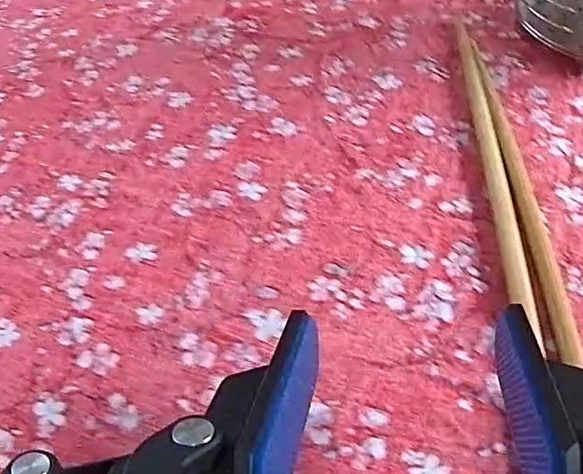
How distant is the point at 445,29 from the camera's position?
0.277 meters

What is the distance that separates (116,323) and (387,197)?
0.107 m

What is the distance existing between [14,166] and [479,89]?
0.216m

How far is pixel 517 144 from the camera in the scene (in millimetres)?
216

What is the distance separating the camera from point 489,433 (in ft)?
0.470

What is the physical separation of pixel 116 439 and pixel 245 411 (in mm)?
84

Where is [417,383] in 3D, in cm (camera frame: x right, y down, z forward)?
(3.5, 4.3, 15.7)

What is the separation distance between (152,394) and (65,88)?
0.181 metres

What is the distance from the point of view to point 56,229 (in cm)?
20.9

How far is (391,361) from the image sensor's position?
162mm

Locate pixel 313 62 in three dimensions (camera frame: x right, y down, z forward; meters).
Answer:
(0.009, -0.085, 0.266)

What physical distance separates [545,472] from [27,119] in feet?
0.888

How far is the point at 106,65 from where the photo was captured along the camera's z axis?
0.283m

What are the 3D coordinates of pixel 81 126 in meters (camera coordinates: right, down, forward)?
(-0.101, -0.049, 0.250)

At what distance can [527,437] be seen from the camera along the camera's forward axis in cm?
8.2

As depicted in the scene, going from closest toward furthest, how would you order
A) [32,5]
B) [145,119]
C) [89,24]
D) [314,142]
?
[314,142], [145,119], [89,24], [32,5]

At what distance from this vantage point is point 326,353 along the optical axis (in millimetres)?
167

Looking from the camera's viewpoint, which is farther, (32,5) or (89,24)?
(32,5)

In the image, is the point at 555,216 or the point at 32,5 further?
the point at 32,5

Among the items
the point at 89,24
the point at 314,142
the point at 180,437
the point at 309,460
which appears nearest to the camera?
the point at 180,437

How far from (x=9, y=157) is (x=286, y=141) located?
0.134 metres

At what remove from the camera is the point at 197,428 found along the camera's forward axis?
0.084 m

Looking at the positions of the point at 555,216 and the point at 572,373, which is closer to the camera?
the point at 572,373
